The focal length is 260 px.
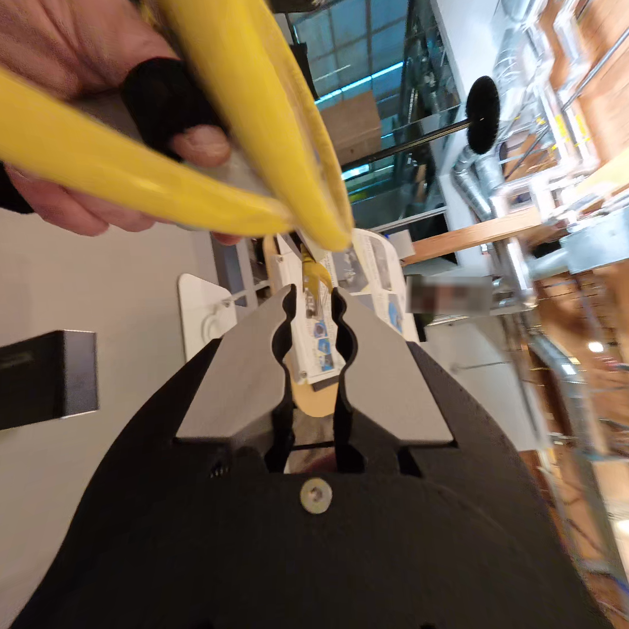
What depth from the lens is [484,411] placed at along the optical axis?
0.231ft

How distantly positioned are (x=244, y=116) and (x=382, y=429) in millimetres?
90

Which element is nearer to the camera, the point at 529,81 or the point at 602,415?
the point at 529,81

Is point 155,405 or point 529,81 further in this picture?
point 529,81

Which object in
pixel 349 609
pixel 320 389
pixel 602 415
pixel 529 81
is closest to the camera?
pixel 349 609

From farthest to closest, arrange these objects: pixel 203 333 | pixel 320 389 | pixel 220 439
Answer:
pixel 203 333, pixel 320 389, pixel 220 439

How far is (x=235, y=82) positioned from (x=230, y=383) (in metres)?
0.079

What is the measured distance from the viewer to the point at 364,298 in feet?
1.740

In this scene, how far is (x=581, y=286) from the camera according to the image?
2.446 metres

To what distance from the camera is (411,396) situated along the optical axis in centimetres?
7.4

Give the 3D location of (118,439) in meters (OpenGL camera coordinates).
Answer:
(-0.047, -0.030, -0.063)

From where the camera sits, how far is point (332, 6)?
427.7 cm

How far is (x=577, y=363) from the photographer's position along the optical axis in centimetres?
269.1

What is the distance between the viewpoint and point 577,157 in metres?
2.348

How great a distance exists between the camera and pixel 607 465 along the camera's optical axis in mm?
2461

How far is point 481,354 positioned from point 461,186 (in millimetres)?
2577

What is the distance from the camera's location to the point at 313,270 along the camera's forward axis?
13.5 centimetres

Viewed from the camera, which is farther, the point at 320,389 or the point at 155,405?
the point at 320,389

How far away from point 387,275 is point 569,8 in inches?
133.58

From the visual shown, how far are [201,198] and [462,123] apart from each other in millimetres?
2185

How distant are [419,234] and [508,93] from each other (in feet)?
6.830

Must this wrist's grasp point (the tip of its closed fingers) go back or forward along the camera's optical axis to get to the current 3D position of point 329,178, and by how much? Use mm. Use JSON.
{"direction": "back", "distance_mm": 48}

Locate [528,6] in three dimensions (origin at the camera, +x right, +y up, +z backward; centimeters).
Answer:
(181.4, 260.7, -223.3)

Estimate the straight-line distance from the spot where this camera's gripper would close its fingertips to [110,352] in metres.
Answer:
0.290

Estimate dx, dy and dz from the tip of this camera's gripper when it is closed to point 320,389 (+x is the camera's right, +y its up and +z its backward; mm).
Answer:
(10, -139, -287)

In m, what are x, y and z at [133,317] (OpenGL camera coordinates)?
(-0.239, -0.004, -0.349)

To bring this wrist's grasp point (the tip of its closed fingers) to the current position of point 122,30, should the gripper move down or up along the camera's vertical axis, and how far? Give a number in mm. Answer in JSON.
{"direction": "up", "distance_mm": 85}
